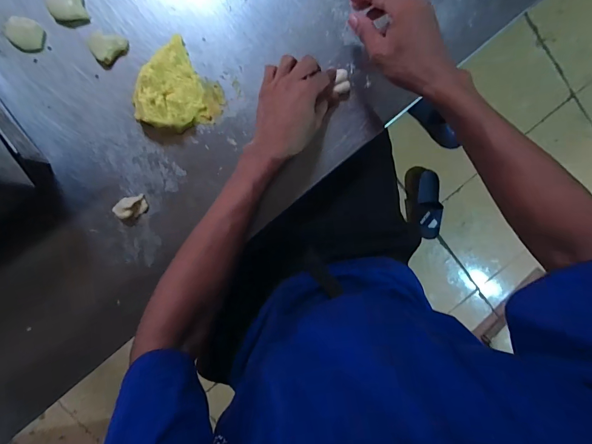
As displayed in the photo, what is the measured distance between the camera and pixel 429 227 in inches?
55.41

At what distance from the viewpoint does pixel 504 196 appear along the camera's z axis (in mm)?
387

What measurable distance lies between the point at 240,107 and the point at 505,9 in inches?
16.30

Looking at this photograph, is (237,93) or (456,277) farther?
(456,277)

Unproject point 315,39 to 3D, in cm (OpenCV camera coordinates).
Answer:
(2.7, -25.6, 47.4)

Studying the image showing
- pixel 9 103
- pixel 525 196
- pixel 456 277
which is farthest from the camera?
pixel 456 277

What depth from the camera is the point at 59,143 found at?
460 mm

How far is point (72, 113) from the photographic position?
1.510 feet

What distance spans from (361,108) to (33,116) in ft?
1.483

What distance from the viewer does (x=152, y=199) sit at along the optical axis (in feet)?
1.569

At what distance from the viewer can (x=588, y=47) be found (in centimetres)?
145.2

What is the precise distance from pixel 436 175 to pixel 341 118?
1017mm

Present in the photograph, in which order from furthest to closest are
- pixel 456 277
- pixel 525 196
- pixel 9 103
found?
pixel 456 277
pixel 9 103
pixel 525 196

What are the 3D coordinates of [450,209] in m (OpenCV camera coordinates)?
(0.637, -0.050, 1.391)

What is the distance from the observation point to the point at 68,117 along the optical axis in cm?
45.9

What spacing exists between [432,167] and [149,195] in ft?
3.872

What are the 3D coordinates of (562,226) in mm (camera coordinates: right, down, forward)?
(268, 4, 340)

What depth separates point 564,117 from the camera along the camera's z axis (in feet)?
4.806

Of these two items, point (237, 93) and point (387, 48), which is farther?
point (237, 93)

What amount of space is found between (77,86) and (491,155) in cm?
53.2

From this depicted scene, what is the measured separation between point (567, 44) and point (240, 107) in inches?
65.27

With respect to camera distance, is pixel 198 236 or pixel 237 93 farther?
pixel 237 93

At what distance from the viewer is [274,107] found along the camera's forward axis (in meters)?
0.405
